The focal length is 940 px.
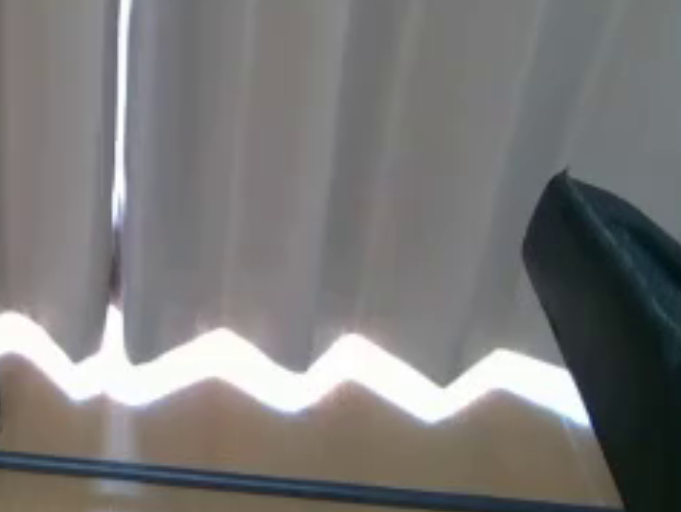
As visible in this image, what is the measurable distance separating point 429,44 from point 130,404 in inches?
20.27

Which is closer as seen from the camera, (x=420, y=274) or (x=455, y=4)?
(x=455, y=4)

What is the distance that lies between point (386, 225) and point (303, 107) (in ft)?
0.61

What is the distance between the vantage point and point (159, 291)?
1.06 meters

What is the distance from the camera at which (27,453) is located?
977mm

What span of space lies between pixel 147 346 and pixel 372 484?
0.975 feet

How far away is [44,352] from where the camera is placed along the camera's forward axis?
3.581 ft

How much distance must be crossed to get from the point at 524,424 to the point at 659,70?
0.43 m

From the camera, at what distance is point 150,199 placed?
991 mm

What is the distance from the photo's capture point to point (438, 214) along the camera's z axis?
3.462 feet

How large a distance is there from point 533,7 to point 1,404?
0.70 meters

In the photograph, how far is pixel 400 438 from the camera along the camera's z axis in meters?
1.12

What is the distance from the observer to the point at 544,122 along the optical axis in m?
1.01

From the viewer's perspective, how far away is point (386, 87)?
97.8 centimetres

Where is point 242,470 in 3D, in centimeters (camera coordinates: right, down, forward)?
(-11.0, 23.4, 103.1)

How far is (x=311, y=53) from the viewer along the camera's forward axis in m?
0.93

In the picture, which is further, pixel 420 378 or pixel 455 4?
pixel 420 378

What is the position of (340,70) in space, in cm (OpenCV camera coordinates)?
(-0.5, -18.0, 92.7)

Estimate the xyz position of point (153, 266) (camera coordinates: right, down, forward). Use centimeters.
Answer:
(-21.1, 1.0, 103.8)

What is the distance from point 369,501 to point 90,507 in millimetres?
292

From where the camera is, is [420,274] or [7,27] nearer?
[7,27]
